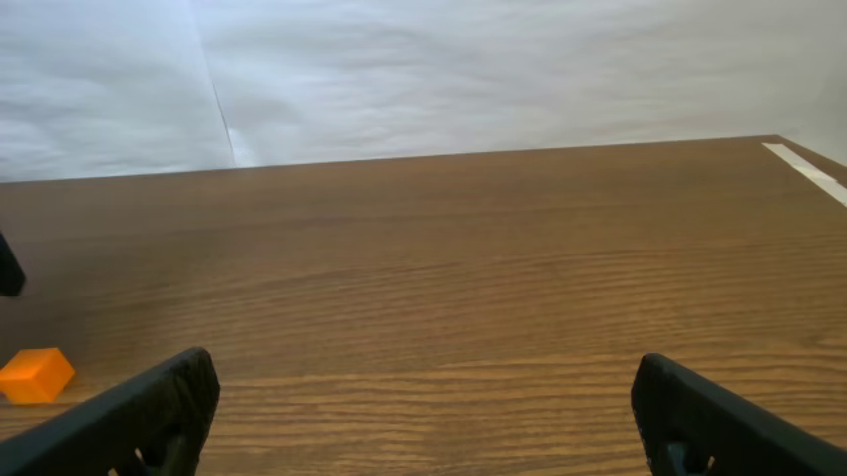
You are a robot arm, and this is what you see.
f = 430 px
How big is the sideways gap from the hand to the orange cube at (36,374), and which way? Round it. Left by 10 in.
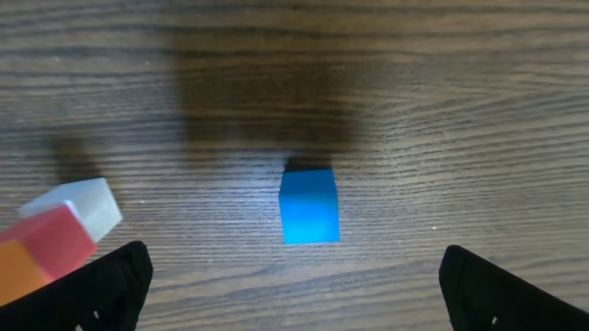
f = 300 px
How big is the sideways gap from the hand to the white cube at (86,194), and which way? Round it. Left by 4 in.
